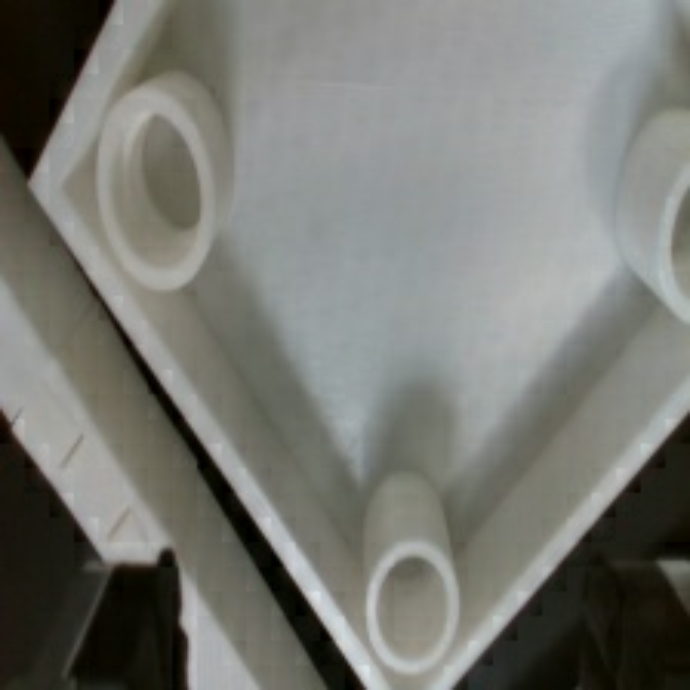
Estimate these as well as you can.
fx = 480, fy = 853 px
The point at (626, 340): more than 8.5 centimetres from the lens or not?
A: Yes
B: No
A
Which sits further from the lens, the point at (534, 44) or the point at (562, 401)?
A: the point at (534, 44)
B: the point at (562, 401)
B
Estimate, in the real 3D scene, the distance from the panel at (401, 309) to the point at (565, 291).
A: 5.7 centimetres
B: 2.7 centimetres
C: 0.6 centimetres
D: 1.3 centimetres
A
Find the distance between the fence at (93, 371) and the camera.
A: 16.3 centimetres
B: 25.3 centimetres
A
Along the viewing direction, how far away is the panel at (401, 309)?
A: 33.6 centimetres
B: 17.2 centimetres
B
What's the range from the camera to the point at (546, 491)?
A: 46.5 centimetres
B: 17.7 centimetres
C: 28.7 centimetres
B
